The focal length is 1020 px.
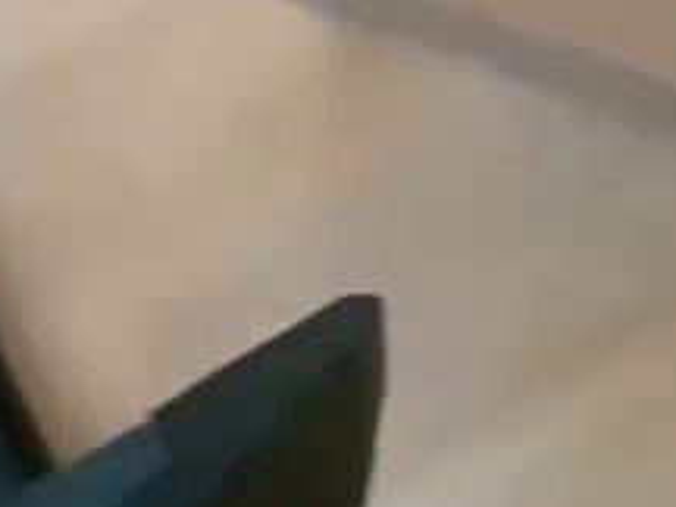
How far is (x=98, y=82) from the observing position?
280mm

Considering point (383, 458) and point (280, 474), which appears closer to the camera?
point (280, 474)

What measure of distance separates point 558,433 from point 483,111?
3.16 inches

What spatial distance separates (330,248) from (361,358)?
0.541ft

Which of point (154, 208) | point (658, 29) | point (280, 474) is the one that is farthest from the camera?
point (154, 208)

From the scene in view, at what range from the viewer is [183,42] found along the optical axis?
27.4 cm

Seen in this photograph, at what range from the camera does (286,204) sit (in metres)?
0.263

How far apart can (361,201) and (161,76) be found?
0.210 ft

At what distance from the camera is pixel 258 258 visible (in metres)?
0.265

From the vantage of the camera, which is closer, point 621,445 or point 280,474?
point 280,474

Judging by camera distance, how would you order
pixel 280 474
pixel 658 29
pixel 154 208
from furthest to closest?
pixel 154 208
pixel 658 29
pixel 280 474

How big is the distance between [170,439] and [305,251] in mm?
185

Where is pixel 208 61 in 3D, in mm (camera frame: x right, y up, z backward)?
(-33, 50, -271)

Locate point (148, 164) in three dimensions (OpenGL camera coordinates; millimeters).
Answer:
(-47, 24, -275)

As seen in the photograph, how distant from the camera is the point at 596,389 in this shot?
0.780ft

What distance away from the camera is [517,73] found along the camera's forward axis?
0.807 ft

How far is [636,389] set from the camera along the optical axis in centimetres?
23.5

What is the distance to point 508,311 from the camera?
245 mm

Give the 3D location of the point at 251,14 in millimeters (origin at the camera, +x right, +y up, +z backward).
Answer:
(-22, 62, -268)

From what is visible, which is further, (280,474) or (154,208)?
(154,208)

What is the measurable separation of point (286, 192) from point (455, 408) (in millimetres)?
69

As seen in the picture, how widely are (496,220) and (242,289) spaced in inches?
2.63

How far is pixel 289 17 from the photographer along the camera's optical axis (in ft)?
0.869
